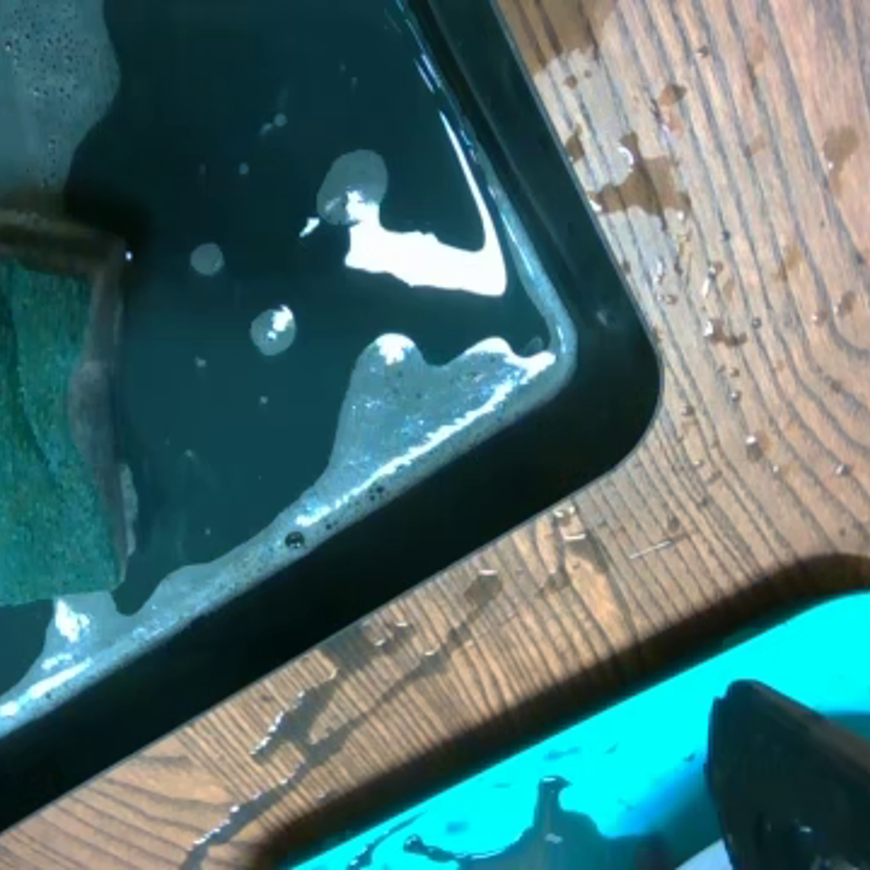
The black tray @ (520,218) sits 15.0 cm from the gripper's fingertips.
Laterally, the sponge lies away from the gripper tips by 7.4 cm left.
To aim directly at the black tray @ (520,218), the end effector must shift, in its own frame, up.
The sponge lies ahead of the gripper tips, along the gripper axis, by 9.6 cm.
